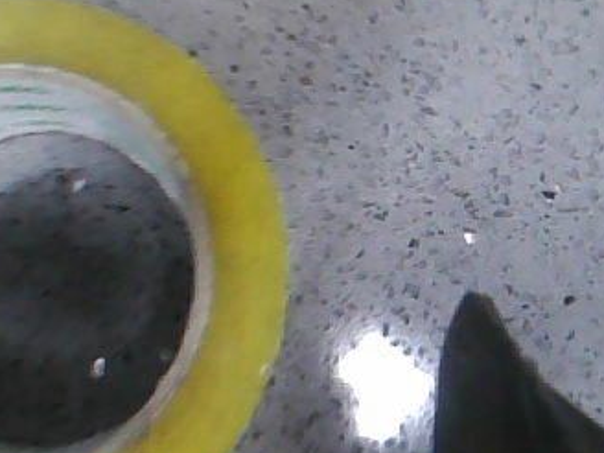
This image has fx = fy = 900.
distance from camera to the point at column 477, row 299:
4.7 inches
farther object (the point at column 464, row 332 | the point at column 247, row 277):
the point at column 247, row 277
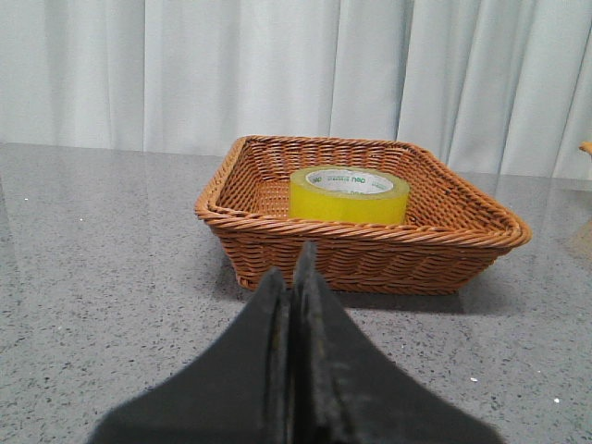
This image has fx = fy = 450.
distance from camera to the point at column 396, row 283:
13.5 inches
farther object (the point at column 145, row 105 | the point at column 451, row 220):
the point at column 145, row 105
